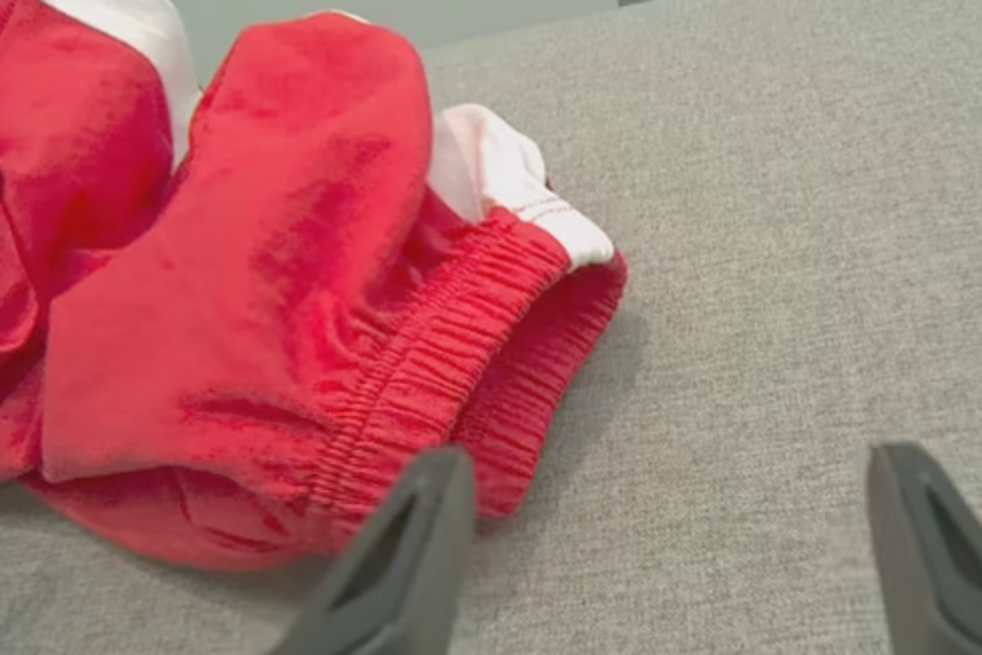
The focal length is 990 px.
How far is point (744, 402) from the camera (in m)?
0.221
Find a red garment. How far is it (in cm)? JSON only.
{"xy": [193, 336], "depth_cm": 17.9}
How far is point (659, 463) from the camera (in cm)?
21.4
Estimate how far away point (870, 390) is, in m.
0.217
